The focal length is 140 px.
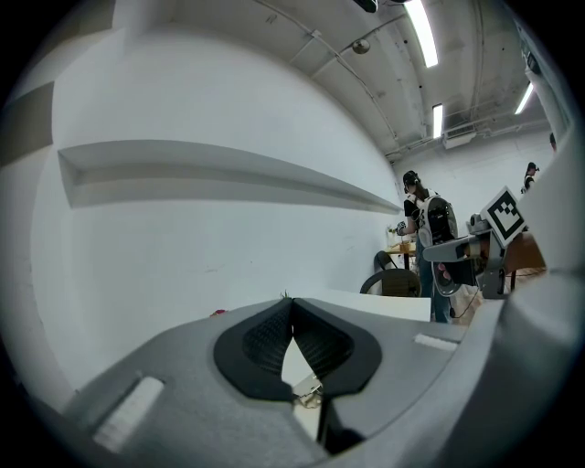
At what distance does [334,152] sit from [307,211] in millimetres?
554

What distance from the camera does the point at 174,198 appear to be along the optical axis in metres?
0.430

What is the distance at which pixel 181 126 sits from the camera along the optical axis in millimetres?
329

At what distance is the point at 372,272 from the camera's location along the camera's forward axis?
1.475 m

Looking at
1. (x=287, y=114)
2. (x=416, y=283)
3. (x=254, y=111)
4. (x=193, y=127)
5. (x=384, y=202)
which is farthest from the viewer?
(x=384, y=202)

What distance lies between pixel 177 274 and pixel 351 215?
138.7 centimetres

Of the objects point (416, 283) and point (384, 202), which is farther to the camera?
point (384, 202)

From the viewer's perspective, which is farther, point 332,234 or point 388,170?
point 388,170

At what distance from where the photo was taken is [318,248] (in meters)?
0.906

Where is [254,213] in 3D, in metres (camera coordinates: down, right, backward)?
(-0.087, -0.183, -0.649)

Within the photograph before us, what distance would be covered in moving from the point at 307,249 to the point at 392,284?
1.031m

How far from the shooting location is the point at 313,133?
32.92 inches

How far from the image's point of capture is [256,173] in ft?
2.229

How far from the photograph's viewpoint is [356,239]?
51.41 inches

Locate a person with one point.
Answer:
(412, 212)

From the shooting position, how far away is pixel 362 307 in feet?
1.782

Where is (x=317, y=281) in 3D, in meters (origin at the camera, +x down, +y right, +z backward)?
(0.326, 0.163, -0.849)

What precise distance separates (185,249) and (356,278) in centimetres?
129.7
